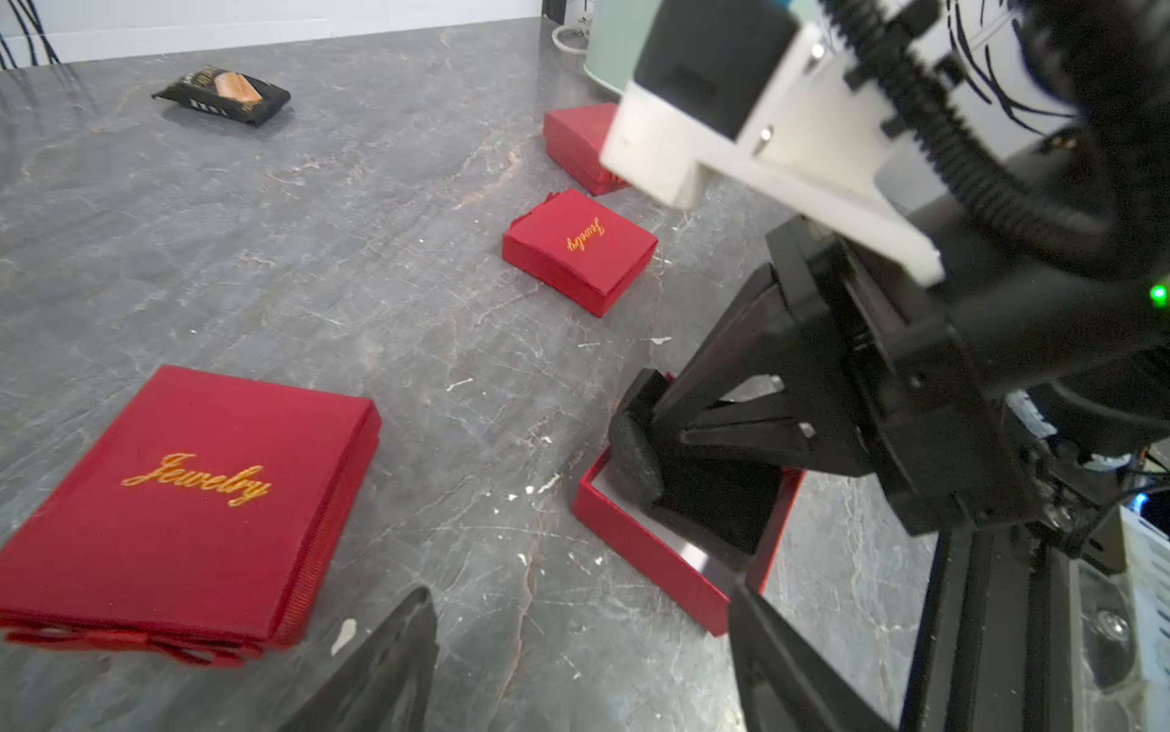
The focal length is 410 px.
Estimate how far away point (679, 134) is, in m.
0.104
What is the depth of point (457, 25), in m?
0.567
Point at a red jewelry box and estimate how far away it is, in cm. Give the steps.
Pixel: (172, 555)
Edge pixels: (162, 653), (209, 373)
Apparent size = sqrt((209 - 162)**2 + (653 - 373)**2) = 284 px
Real size ~ 9.4 cm
Distance from the camera = focal length * real size / apparent size = 410 * 9.4 / 284 = 13.6 cm
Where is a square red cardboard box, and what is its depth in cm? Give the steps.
Pixel: (574, 245)
Edge pixels: (525, 215), (633, 280)
Apparent size = sqrt((633 - 525)**2 + (280 - 215)**2) = 126 px
Real size ~ 9.0 cm
Distance from the camera = focal length * real size / apparent size = 410 * 9.0 / 126 = 29.3 cm
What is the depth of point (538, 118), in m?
0.443
